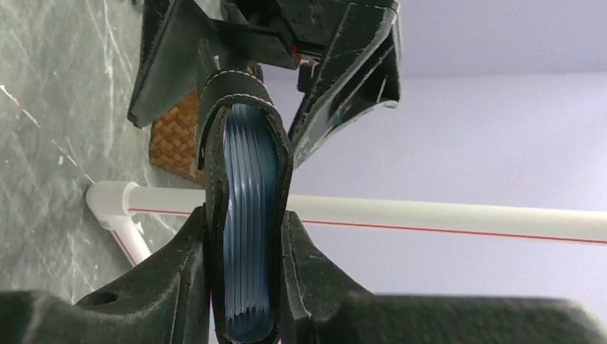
camera depth of the spot at [227, 246] ... 11.8 cm
the spot at [538, 165] distance to camera ... 83.4 cm
the spot at [447, 130] depth (from camera) ... 88.9 cm
